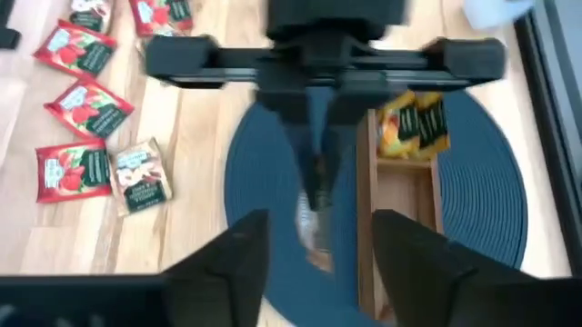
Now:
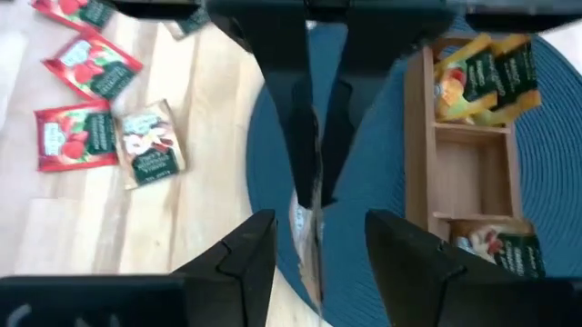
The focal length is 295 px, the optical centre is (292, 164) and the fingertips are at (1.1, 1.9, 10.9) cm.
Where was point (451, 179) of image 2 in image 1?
[393, 202]
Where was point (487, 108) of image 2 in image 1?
[416, 146]
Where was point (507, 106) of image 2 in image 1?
[429, 146]
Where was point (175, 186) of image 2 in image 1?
[163, 213]
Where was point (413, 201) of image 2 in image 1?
[363, 222]
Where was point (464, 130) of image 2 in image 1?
[401, 164]
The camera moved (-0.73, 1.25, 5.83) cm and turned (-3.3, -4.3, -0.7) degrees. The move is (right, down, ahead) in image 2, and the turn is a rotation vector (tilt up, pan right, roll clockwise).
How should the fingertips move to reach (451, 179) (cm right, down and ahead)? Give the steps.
Match in image 1: (393, 202)
Lens distortion: small
With the camera's turn undone = (393, 202) rotated by (3.3, 4.3, 0.7) degrees = (417, 187)
Disparity in x = 417 - 451 = -34 px
Pixels from centre = 417 - 292 = 125 px
Depth = (focal length * move right - pixels from centre * move ahead) / disparity = (295 * (-0.73) - 125 * 5.83) / (-34) = (-215.35 - 728.75) / (-34) = -944.1 / (-34) = 27.8 cm
Right of the camera = (x - centre x) * depth / focal length = (451 - 292) * 27.8 / 295 = 15.0 cm
Down from the camera = (y - centre y) * depth / focal length = (179 - 164) * 27.8 / 295 = 1.4 cm
From the fingertips = (right, down, depth) - fingertips = (15.0, 1.4, 27.8) - (1.1, 1.9, 10.9) = (13.9, -0.5, 16.9) cm
If I closed now, would that point be between the fingertips? no
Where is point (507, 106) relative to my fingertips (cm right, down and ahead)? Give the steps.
Match in image 1: (429, 146)
Lens distortion: small
With the camera's turn undone = (429, 146) rotated by (3.3, 4.3, 0.7) degrees = (458, 130)
Disparity in x = 458 - 507 = -49 px
Pixels from centre = 458 - 292 = 166 px
Depth = (focal length * move right - pixels from centre * move ahead) / disparity = (295 * (-0.73) - 166 * 5.83) / (-49) = (-215.35 - 967.78) / (-49) = -1183.13 / (-49) = 24.1 cm
Right of the camera ≈ 17.8 cm
Down from the camera ≈ -4.8 cm
From the fingertips = (right, down, depth) - fingertips = (17.8, -4.8, 24.1) - (1.1, 1.9, 10.9) = (16.7, -6.7, 13.2) cm
If I closed now, would that point be between the fingertips? no
